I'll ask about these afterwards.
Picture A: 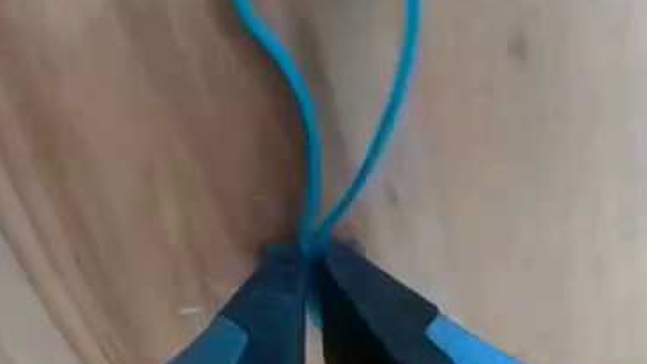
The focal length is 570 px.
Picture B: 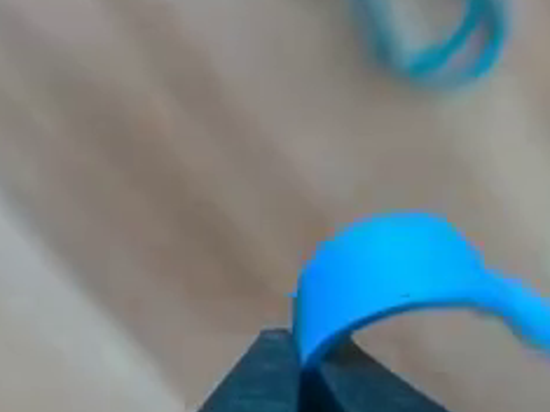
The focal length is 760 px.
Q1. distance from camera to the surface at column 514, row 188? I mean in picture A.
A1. About 4 in

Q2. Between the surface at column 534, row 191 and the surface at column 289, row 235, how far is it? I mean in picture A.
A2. About 2 in

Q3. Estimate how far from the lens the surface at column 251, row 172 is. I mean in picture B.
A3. About 7 in

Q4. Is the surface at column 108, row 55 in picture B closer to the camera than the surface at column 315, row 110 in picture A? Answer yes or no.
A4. No

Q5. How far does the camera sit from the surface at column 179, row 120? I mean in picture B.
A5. About 6 in

